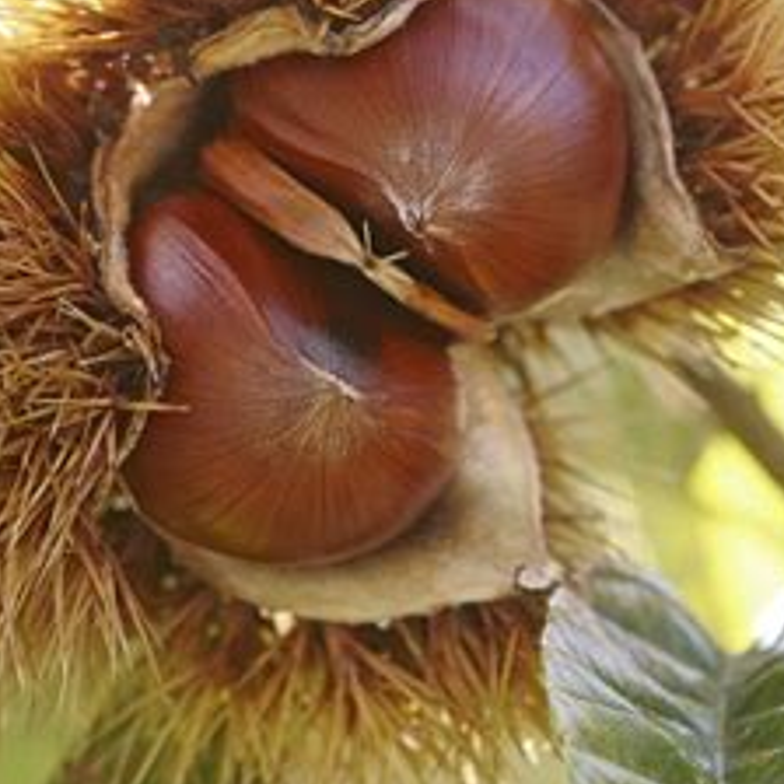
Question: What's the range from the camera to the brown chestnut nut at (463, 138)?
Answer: The range from the camera to the brown chestnut nut at (463, 138) is 30.1 centimetres.

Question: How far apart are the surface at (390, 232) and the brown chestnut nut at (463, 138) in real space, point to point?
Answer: Between the surface at (390, 232) and the brown chestnut nut at (463, 138), the distance is 0.9 centimetres.

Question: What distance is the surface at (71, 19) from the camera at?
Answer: From the lens, the surface at (71, 19) is about 30.6 centimetres away.

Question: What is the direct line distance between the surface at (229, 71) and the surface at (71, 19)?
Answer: The vector from the surface at (229, 71) to the surface at (71, 19) has a length of 1.3 centimetres.

